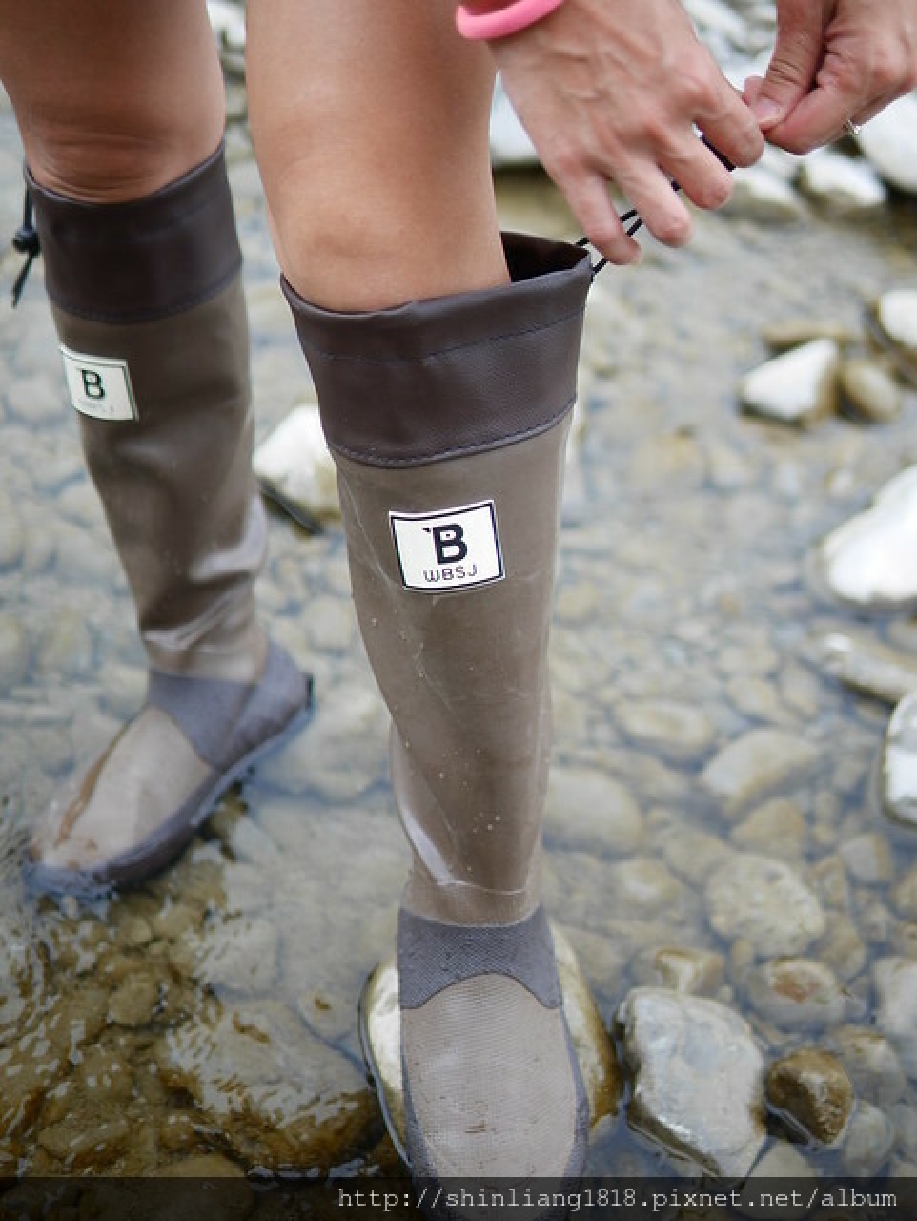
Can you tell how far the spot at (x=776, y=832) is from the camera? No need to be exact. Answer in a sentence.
Measured from the camera, the spot at (x=776, y=832) is 138 centimeters away.
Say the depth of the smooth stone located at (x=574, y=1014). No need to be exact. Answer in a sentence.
The smooth stone located at (x=574, y=1014) has a depth from the camera of 123 centimeters.
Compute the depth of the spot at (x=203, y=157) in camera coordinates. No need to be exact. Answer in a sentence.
The depth of the spot at (x=203, y=157) is 117 centimeters.
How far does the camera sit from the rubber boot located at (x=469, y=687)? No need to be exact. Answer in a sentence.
The rubber boot located at (x=469, y=687) has a depth from the camera of 105 centimeters.
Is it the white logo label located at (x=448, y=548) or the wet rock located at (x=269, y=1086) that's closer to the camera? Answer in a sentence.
Of the white logo label located at (x=448, y=548) and the wet rock located at (x=269, y=1086), the lower depth value goes to the white logo label.
